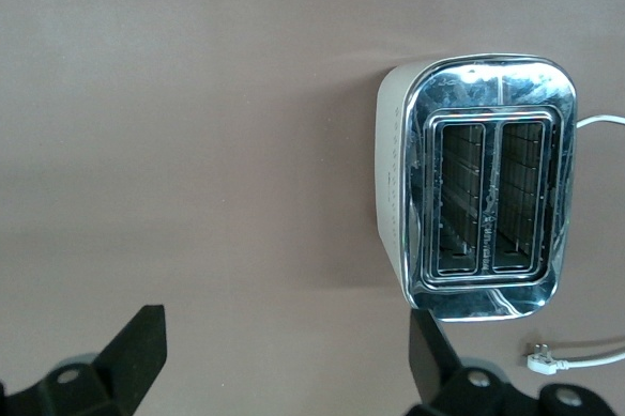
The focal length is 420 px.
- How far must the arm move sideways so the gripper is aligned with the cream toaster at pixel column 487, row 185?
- right by 16.5 centimetres
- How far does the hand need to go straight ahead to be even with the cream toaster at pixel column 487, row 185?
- 20.9 centimetres
